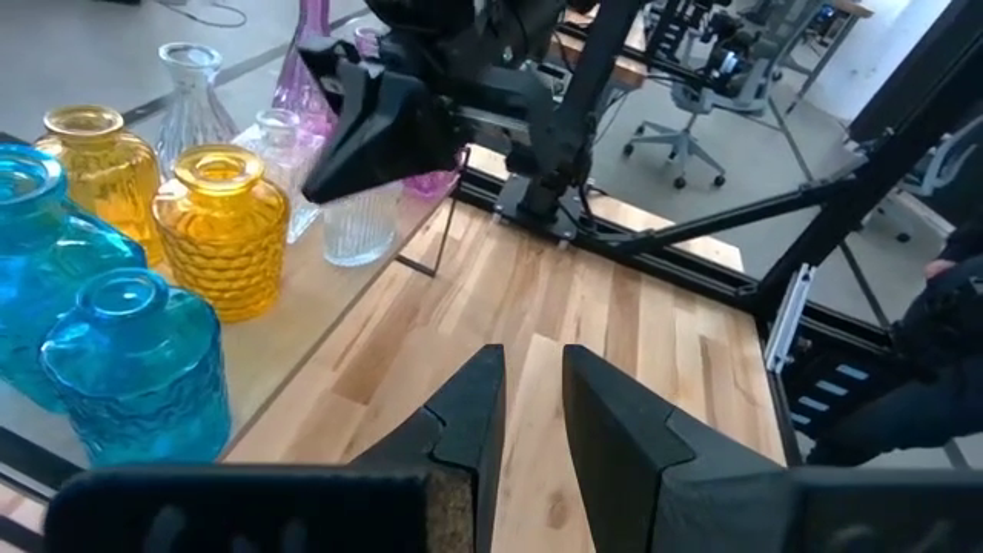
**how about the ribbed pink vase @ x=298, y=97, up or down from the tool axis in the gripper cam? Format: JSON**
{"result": "up"}

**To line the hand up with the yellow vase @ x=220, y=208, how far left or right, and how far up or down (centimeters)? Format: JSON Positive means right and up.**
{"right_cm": -16.0, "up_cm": 0.1}

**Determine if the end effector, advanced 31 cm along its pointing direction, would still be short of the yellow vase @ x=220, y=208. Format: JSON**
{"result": false}

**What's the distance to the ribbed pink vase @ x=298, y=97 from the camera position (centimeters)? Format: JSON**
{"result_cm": 44.9}

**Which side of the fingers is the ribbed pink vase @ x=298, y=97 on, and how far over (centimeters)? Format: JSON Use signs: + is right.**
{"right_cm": -18.9}

